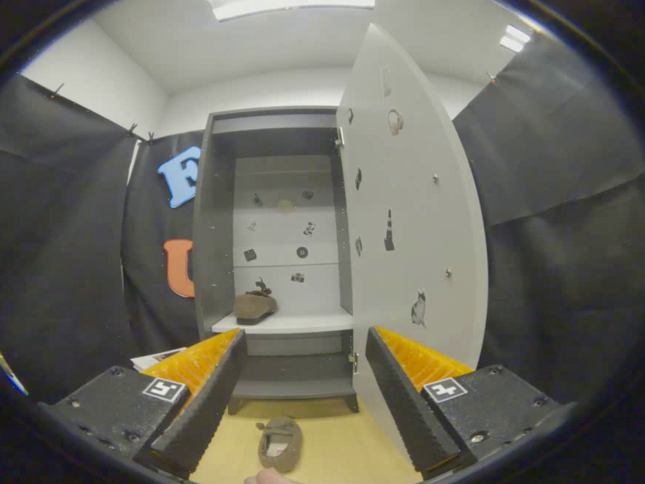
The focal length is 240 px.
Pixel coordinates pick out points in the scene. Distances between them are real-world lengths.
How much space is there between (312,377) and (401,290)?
470mm

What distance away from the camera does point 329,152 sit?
75.5cm

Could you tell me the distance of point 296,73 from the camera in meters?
1.37

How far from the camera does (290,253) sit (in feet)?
2.53

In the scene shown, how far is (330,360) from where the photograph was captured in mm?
680

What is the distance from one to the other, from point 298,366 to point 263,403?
186mm

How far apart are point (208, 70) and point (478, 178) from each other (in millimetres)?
2028

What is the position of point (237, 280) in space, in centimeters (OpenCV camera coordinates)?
(-27.5, 14.7, 73.4)

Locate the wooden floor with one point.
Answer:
(340,440)

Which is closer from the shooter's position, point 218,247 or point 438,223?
point 438,223

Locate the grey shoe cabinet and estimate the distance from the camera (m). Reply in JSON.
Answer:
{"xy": [215, 221], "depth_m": 0.593}

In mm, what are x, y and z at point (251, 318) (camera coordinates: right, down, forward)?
(-166, 211, 518)

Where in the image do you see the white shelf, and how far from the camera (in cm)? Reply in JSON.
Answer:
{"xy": [296, 324], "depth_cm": 54.5}

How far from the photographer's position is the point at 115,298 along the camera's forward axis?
0.77 m

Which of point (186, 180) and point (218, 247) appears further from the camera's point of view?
point (186, 180)

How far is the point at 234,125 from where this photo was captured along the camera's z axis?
1.793ft

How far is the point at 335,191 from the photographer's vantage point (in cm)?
78.7

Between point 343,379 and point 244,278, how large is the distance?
1.560ft

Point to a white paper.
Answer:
(159, 358)

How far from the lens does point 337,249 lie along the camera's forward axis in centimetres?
79.3

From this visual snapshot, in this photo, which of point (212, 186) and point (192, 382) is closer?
point (192, 382)
